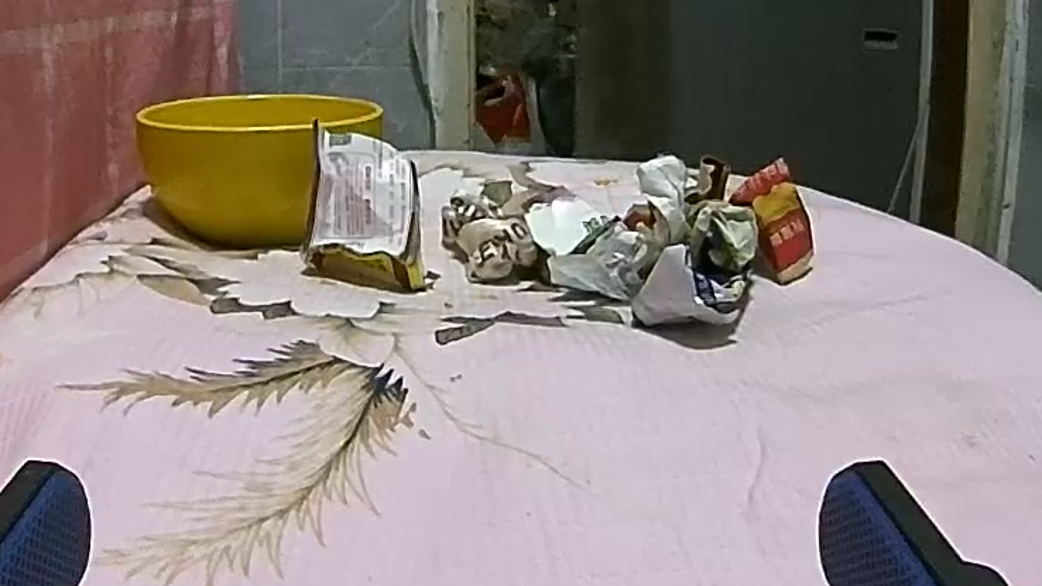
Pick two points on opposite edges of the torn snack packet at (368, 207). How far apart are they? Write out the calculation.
Real span ≈ 4.9 cm
Opposite edges: (312, 203), (419, 212)
Span in the image = √((419 − 312)² + (212 − 203)²) = 107 px
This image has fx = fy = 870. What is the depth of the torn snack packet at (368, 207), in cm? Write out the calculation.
Depth = focal length × real span ÷ span in the image = 870 × 4.9 ÷ 107 = 39.8 cm
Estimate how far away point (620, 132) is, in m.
1.51
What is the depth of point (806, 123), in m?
1.32
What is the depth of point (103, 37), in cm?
45.8
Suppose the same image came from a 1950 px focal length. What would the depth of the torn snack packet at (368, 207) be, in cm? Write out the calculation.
Depth = focal length × real span ÷ span in the image = 1950 × 4.9 ÷ 107 = 89.3 cm
